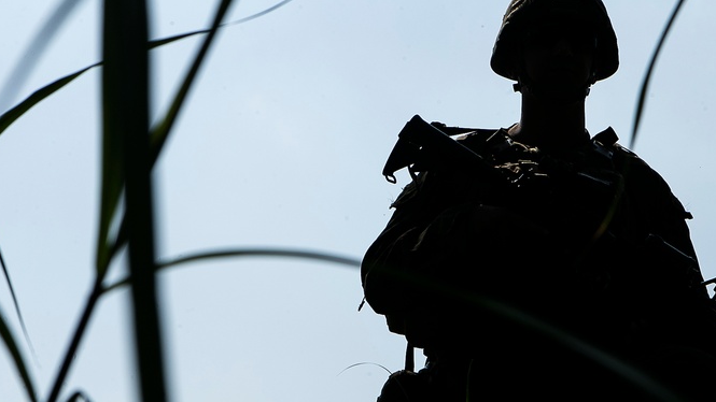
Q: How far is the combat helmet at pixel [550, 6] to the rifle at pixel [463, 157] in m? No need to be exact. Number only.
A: 0.4
